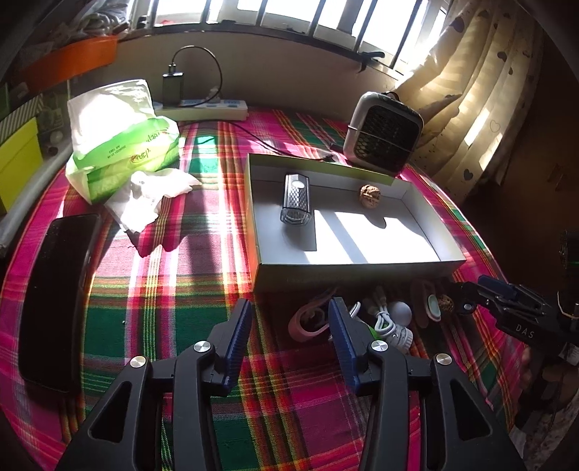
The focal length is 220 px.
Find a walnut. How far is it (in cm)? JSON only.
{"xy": [370, 191], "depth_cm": 24.9}
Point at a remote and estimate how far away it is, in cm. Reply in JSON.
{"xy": [296, 198], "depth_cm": 20.4}
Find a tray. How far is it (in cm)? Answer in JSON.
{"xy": [347, 270], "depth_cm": 15.5}
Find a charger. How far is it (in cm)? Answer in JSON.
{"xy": [383, 318], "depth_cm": 14.1}
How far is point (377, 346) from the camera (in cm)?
7.5
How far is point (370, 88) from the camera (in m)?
0.510
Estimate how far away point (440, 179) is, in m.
0.748
